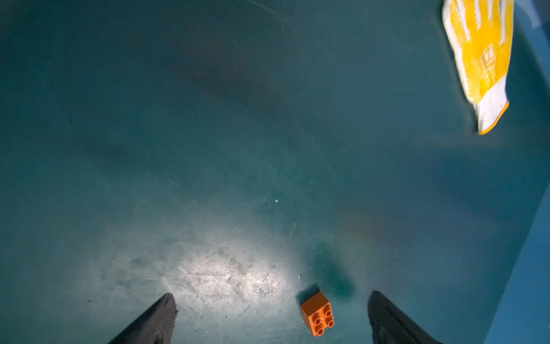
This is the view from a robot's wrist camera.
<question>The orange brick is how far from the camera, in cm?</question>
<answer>~22.9 centimeters.</answer>
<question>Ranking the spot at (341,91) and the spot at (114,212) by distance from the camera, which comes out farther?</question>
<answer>The spot at (341,91).</answer>
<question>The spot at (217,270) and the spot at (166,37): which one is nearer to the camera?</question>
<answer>The spot at (166,37).</answer>
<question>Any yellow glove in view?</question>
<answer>Yes.</answer>
